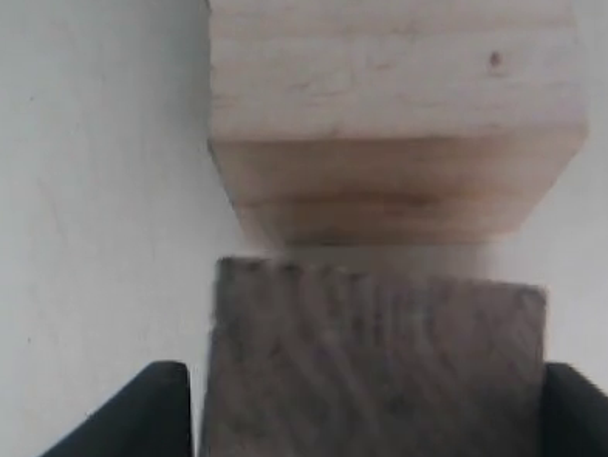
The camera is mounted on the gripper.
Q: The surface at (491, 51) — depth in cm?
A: Close to 12 cm.
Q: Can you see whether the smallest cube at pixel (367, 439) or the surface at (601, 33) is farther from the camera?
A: the surface at (601, 33)
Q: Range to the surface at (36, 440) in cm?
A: It's 17 cm away.
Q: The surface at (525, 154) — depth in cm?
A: I'd estimate 12 cm.
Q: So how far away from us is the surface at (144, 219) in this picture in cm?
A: Somewhere near 18 cm.
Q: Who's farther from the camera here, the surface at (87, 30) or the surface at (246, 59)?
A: The farther one is the surface at (87, 30).
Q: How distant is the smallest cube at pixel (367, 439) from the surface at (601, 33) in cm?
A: It's about 13 cm.
